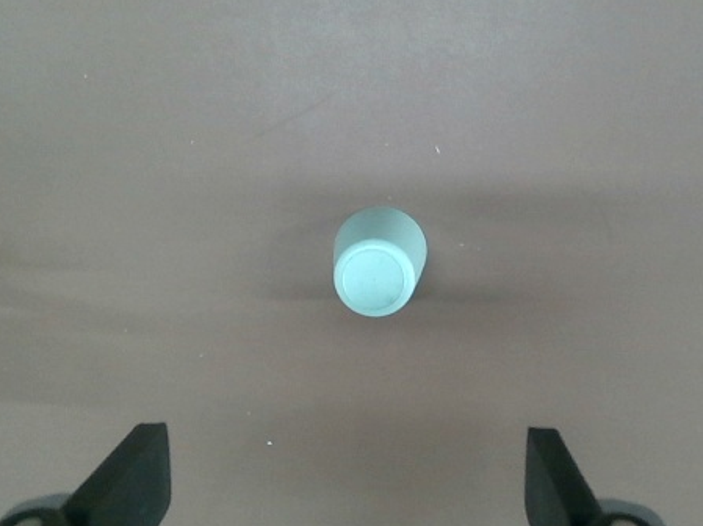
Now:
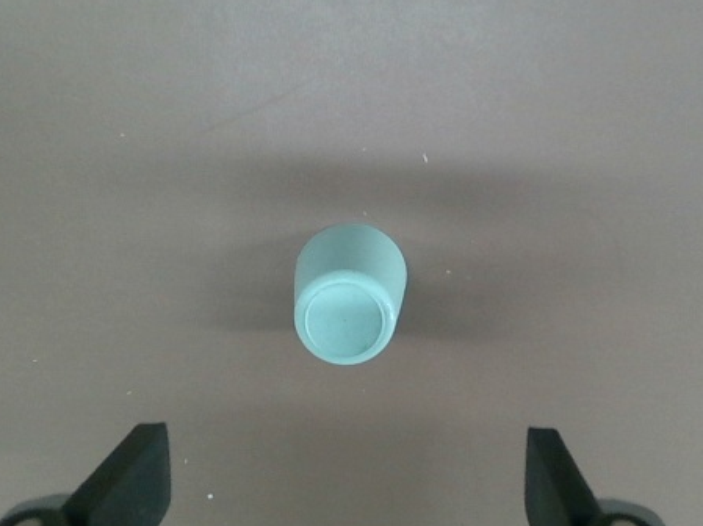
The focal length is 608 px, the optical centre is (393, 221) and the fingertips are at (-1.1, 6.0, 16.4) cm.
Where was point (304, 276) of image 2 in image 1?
[340, 246]
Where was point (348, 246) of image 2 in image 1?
[376, 223]
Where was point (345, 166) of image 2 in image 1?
[372, 160]
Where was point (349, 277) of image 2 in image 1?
[377, 245]
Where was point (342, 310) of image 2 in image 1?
[371, 271]
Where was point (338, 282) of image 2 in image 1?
[368, 248]
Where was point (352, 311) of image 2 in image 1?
[379, 271]
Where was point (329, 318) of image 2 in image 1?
[361, 278]
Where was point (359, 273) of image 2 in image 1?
[385, 241]
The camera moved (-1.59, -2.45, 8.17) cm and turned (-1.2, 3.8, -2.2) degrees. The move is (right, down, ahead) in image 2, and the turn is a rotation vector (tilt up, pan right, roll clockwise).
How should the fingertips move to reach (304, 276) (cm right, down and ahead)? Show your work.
Match in image 1: (340, 246)
Lens distortion: small
Corrected for the turn = (340, 246) rotated by (1.2, -3.8, 2.2) degrees = (298, 231)
Shift in y = 231 - 276 = -45 px
Pixels from centre = 231 - 221 = 10 px
Depth = (focal length * move down - pixels from centre * move ahead) / shift = (608 * (-2.45) - 10 * 8.17) / (-45) = (-1489.6 - 81.7) / (-45) = -1571.3 / (-45) = 34.9 cm
Right of the camera = (x - centre x) * depth / focal length = (304 - 393) * 34.9 / 608 = -5.1 cm
Down from the camera = (y - centre y) * depth / focal length = (276 - 221) * 34.9 / 608 = 3.2 cm
From the fingertips = (right, down, depth) - fingertips = (-5.1, 3.2, 34.9) - (-1.1, 6.0, 16.4) = (-4.0, -2.8, 18.5) cm
If I closed now, would that point be between the fingertips? no
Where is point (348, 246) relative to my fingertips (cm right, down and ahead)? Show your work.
Match in image 1: (376, 223)
Lens distortion: small
Corrected for the turn = (376, 223) rotated by (1.2, -3.8, 2.2) degrees = (336, 209)
Shift in y = 209 - 246 = -37 px
Pixels from centre = 209 - 221 = -12 px
Depth = (focal length * move down - pixels from centre * move ahead) / shift = (608 * (-2.45) - (-12) * 8.17) / (-37) = (-1489.6 - (-98.04)) / (-37) = -1391.56 / (-37) = 37.6 cm
Right of the camera = (x - centre x) * depth / focal length = (348 - 393) * 37.6 / 608 = -2.8 cm
Down from the camera = (y - centre y) * depth / focal length = (246 - 221) * 37.6 / 608 = 1.5 cm
From the fingertips = (right, down, depth) - fingertips = (-2.8, 1.5, 37.6) - (-1.1, 6.0, 16.4) = (-1.7, -4.5, 21.2) cm
If I closed now, would that point be between the fingertips? no
